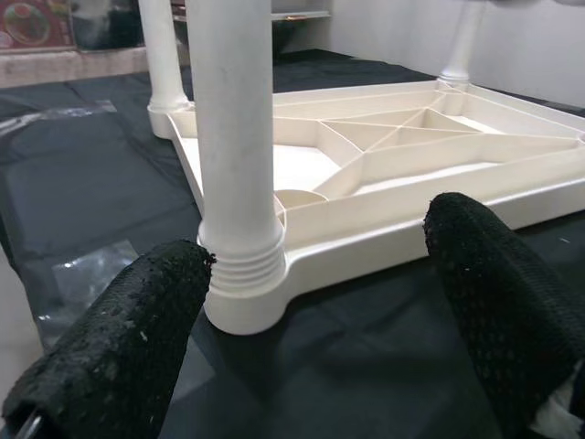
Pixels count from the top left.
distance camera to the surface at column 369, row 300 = 264 mm
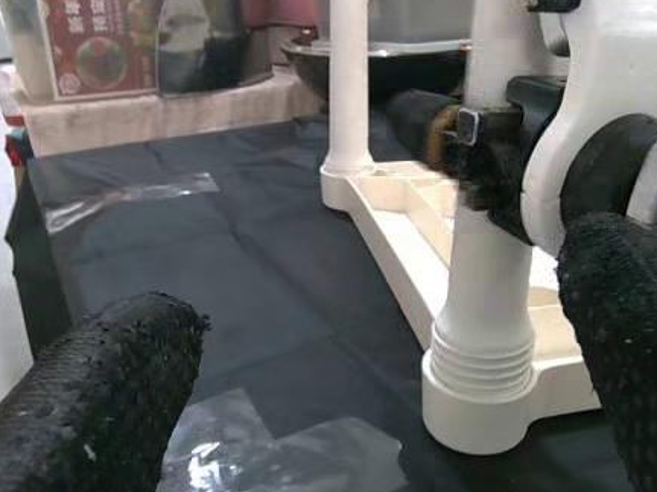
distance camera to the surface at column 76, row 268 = 552 mm
